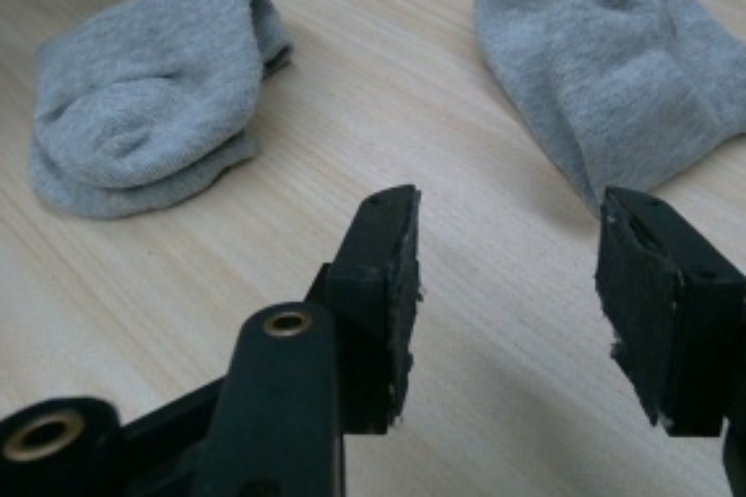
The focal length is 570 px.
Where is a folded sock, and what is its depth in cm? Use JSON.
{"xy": [141, 89], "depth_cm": 17.1}
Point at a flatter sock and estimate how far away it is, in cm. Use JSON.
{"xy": [619, 50], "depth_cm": 14.6}
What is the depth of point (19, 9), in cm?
22.9
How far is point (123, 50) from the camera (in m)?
0.177
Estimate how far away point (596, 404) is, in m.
0.130
